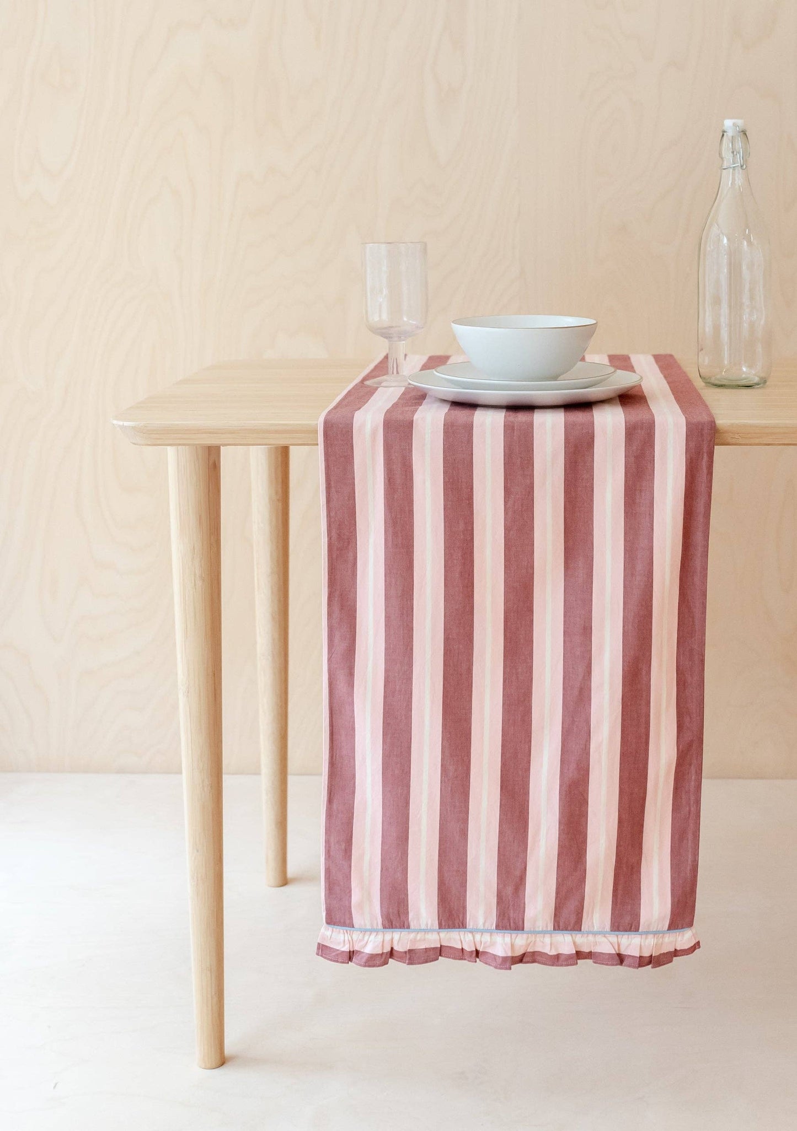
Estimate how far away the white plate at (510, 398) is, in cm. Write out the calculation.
Edges: (411, 385), (638, 385)
True span ≈ 19.8 cm
Span in the image = 638 - 411 = 227 px
Focal length ≈ 1150 px
Depth = focal length × true span / span in the image = 1150 × 19.8 / 227 = 100.3 cm
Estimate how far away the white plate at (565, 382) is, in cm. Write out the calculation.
Edges: (434, 374), (613, 373)
True span ≈ 16.3 cm
Span in the image = √((613 - 434)² + (374 - 373)²) = 179 px
Depth = focal length × true span / span in the image = 1150 × 16.3 / 179 = 104.7 cm
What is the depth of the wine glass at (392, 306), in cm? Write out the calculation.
Edges: (395, 242), (397, 386)
True span ≈ 13.8 cm
Span in the image = √((397 - 395)² + (386 - 242)²) = 144 px
Depth = focal length × true span / span in the image = 1150 × 13.8 / 144 = 110.2 cm
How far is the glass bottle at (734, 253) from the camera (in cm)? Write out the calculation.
Edges: (734, 120), (734, 387)
True span ≈ 27.2 cm
Span in the image = 387 - 120 = 267 px
Depth = focal length × true span / span in the image = 1150 × 27.2 / 267 = 117.2 cm
